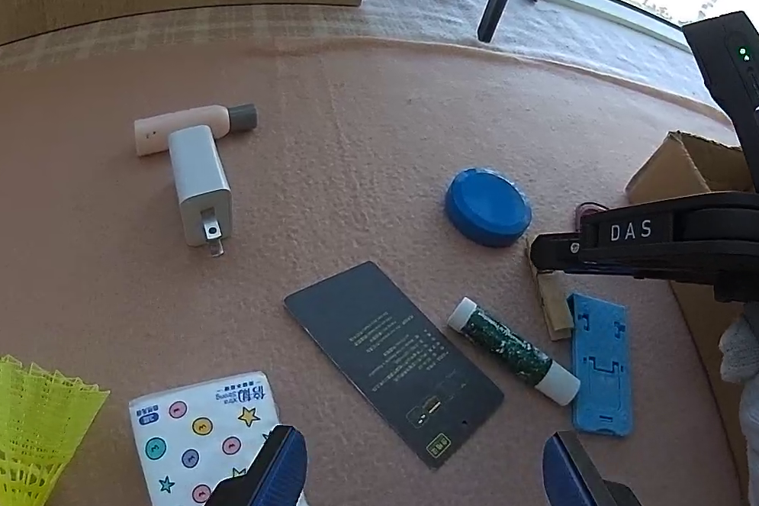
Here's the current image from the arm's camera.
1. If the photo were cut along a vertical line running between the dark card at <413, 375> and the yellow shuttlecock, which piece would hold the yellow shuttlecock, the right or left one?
left
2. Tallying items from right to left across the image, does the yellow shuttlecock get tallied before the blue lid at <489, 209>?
no
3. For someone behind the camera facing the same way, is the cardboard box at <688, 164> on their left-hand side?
no
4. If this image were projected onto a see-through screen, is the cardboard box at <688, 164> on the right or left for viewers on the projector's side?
right
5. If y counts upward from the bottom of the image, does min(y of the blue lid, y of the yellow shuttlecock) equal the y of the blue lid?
no
